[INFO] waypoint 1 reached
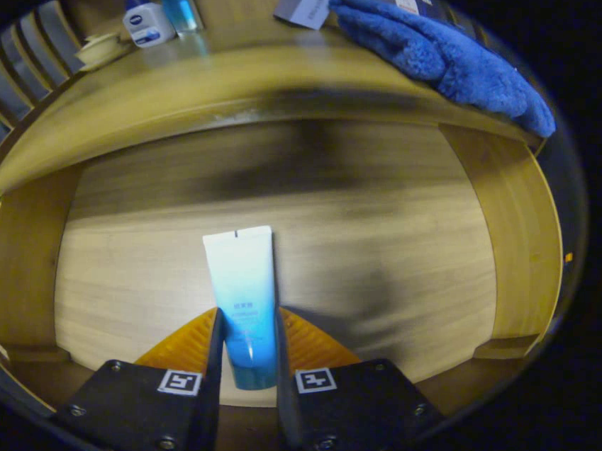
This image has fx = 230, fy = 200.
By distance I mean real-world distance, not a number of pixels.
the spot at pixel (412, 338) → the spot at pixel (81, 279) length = 32 centimeters.
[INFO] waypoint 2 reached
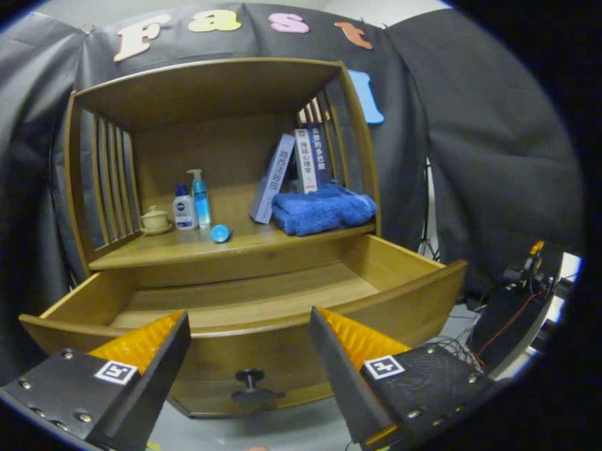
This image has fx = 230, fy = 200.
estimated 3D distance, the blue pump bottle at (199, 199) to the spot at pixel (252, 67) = 41 centimeters.
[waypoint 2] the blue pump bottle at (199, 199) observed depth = 58 centimeters.
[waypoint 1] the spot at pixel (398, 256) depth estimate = 19 centimeters.
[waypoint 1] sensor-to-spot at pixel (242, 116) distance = 10 centimeters.
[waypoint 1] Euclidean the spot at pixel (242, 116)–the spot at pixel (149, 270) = 16 centimeters.
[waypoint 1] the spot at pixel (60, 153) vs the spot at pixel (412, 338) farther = The spot at pixel (412, 338).
